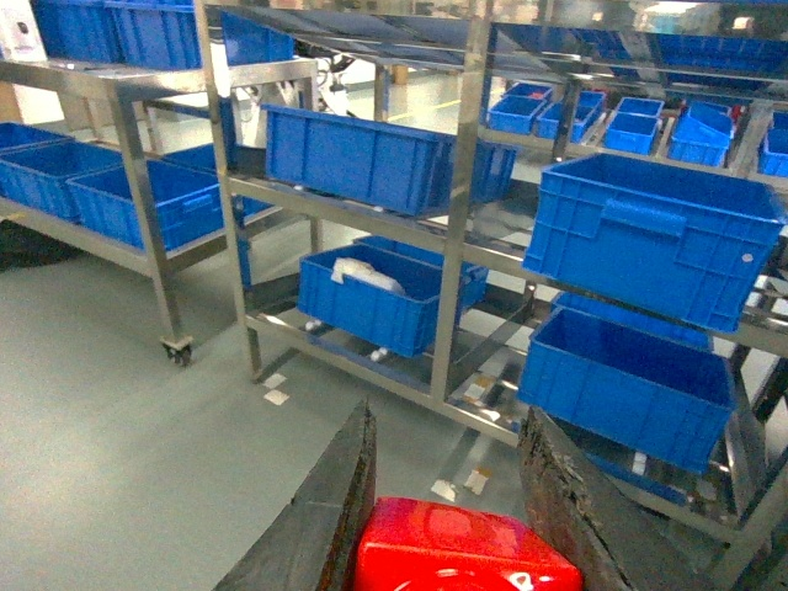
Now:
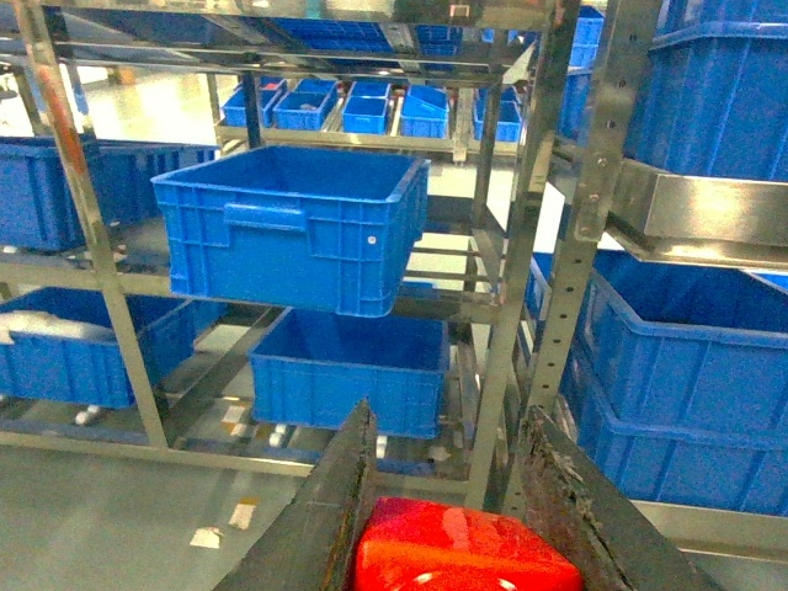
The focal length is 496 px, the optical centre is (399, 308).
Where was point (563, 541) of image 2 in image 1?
on the gripper
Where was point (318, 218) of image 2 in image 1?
[695, 227]
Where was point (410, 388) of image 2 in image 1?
[688, 414]
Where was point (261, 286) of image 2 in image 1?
[611, 279]
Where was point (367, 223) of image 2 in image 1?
[750, 240]
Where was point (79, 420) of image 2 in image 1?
[373, 356]
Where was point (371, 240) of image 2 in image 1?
[746, 258]
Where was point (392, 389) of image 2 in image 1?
[667, 410]
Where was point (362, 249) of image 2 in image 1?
[734, 264]
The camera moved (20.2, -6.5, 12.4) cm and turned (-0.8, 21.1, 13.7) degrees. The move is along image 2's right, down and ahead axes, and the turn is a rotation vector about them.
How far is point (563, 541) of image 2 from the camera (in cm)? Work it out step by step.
Same point in image 1: it moves with the camera, so can't triangulate
Depth by eye ≈ 7.6 cm
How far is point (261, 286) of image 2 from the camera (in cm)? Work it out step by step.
Same point in image 1: (611, 279)
Lens distortion: small
Corrected for the turn = (611, 279) rotated by (0.8, -21.1, -13.7) degrees = (406, 250)
Disparity in x = 406 - 261 = 145 px
Pixels from centre = 406 - 399 = 7 px
Depth = (focal length · move right - pixels from centre · move ahead) / disparity = (496 · 20.2 - 7 · 12.4) / 145 = (10019.2 - 86.8) / 145 = 9932.4 / 145 = 68.5 cm
